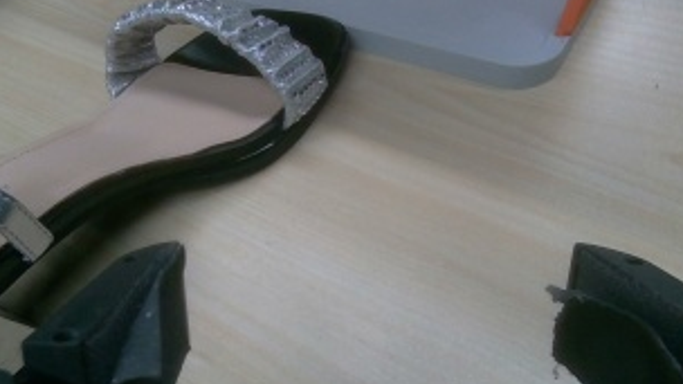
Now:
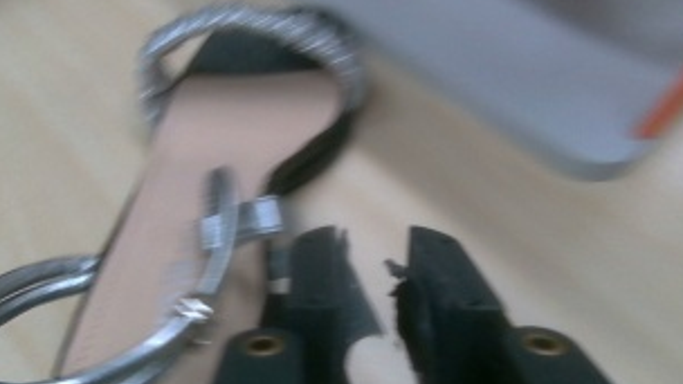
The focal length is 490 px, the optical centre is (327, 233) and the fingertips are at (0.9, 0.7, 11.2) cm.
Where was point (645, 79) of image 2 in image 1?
out of view
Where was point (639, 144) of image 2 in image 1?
[563, 41]
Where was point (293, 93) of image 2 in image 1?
[238, 96]
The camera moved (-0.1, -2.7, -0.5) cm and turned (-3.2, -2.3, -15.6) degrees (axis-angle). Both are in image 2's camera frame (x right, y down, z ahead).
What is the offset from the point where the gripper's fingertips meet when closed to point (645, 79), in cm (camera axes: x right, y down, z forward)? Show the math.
In image 1: out of view, so can't triangulate
Depth by eye: about 23.7 cm
Right of the camera: about 15.6 cm
Down from the camera: about -7.5 cm
From the fingertips = (right, down, depth) - fingertips = (15.6, -7.5, 23.7) - (0.9, 0.7, 11.2) = (14.7, -8.2, 12.5) cm
Is that point where the fingertips would close? no
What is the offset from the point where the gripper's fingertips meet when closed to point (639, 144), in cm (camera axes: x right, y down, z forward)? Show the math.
In image 1: (563, 41)
Lens distortion: small
Without the rotation = (563, 41) rotated by (3.2, 2.3, 15.6) degrees = (642, 81)
Shift in y = 81 - 144 = -63 px
Pixels from centre = 81 - 233 = -152 px
Depth = (focal length * move down - pixels from centre * move ahead) / shift = (490 * (-2.7) - (-152) * (-0.5)) / (-63) = (-1323 - 76) / (-63) = -1399 / (-63) = 22.2 cm
Right of the camera: about 14.3 cm
Down from the camera: about -4.0 cm
From the fingertips = (right, down, depth) - fingertips = (14.3, -4.0, 22.2) - (0.9, 0.7, 11.2) = (13.4, -4.7, 11.0) cm
Is that point where the fingertips would close? no
